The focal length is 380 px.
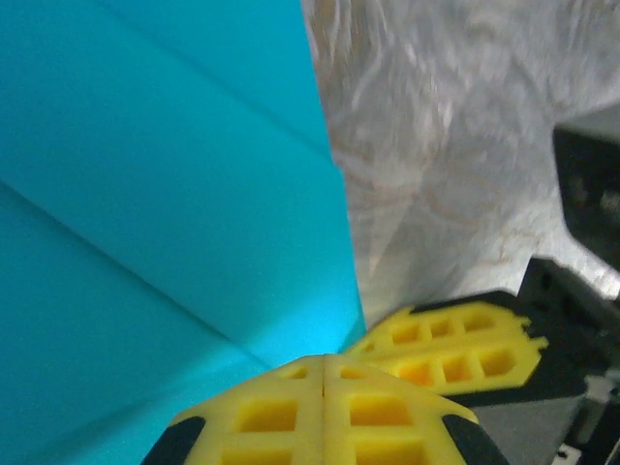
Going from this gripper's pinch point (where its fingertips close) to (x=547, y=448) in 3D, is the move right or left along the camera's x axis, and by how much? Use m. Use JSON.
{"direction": "right", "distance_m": 0.060}

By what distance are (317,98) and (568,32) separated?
0.168 metres

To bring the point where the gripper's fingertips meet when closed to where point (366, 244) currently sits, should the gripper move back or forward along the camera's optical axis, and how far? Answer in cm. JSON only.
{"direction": "forward", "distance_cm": 3.6}

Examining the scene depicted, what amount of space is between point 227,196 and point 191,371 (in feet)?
0.147

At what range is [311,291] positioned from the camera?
0.382ft

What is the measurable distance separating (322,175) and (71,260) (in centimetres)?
6.4

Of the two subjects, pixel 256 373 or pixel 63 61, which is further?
pixel 256 373

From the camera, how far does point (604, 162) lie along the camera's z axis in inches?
4.02

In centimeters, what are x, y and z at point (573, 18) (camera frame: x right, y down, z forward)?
(12.9, -10.7, 18.8)

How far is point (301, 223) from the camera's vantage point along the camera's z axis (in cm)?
10.7

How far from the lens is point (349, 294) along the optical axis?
0.128 metres

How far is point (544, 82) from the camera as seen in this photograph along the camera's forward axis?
0.186m

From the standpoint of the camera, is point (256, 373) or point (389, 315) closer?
point (256, 373)

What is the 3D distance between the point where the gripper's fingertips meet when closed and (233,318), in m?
0.027

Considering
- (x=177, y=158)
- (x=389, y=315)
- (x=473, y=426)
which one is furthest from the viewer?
(x=389, y=315)

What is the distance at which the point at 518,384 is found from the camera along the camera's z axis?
100mm

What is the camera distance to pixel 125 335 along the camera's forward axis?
82 millimetres

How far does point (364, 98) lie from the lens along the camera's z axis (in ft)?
0.366

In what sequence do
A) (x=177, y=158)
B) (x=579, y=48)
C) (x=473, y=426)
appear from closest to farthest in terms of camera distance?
(x=473, y=426) < (x=177, y=158) < (x=579, y=48)

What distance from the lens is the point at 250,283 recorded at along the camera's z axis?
101mm

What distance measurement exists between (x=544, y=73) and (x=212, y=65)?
0.572 feet

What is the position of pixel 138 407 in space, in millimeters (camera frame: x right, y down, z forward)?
(-41, 41, 88)

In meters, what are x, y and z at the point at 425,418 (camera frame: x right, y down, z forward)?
(0.018, 0.031, 0.062)

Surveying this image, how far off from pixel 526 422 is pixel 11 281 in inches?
4.69

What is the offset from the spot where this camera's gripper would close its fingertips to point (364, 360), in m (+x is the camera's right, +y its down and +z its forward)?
(0.015, 0.007, 0.030)

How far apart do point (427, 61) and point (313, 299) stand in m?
0.087
